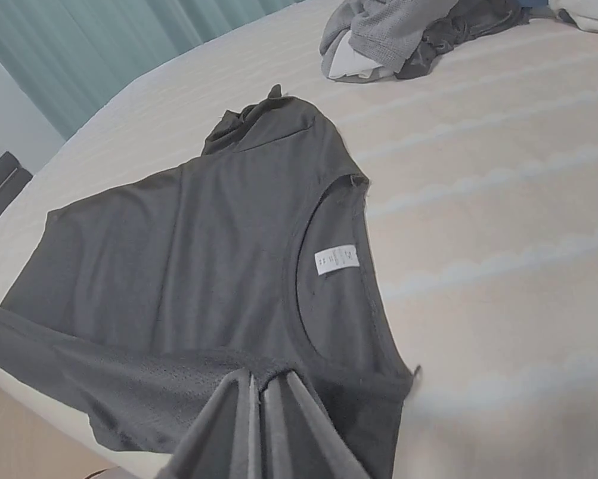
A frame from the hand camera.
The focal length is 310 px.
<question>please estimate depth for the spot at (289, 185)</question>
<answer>31.5 cm</answer>
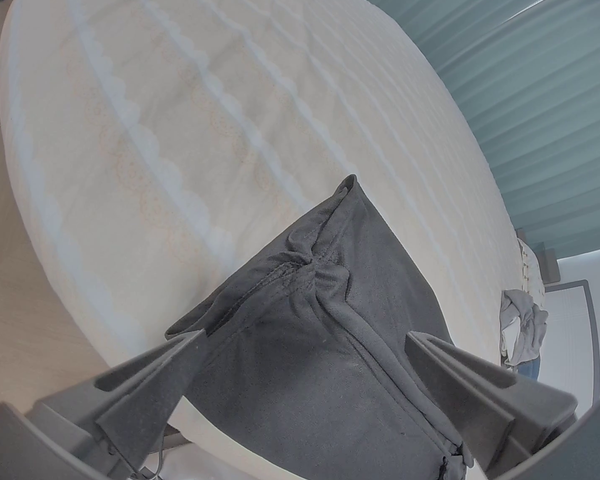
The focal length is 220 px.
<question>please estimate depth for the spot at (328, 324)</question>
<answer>15.6 cm</answer>
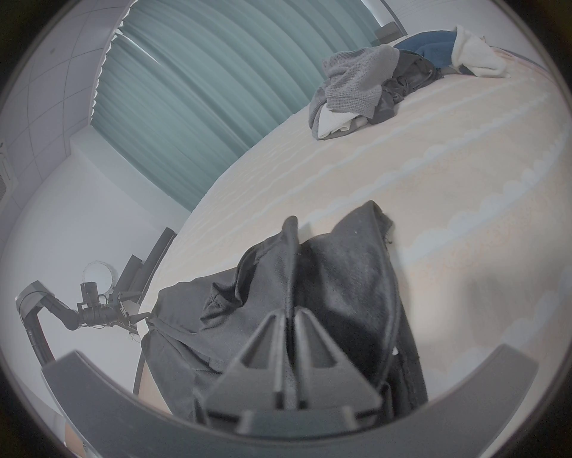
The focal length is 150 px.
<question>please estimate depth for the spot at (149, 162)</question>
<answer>163.1 cm</answer>
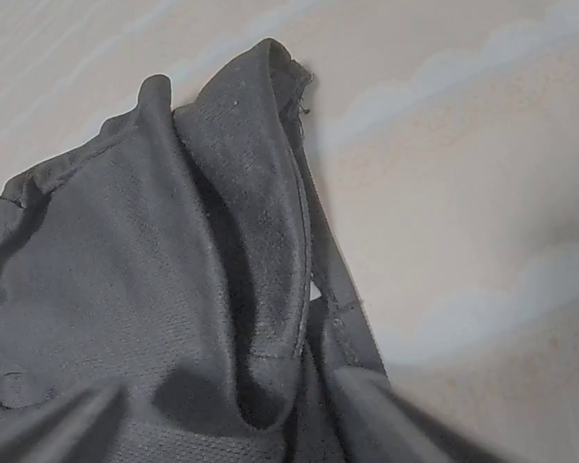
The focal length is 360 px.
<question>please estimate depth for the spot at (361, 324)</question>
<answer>10.7 cm</answer>
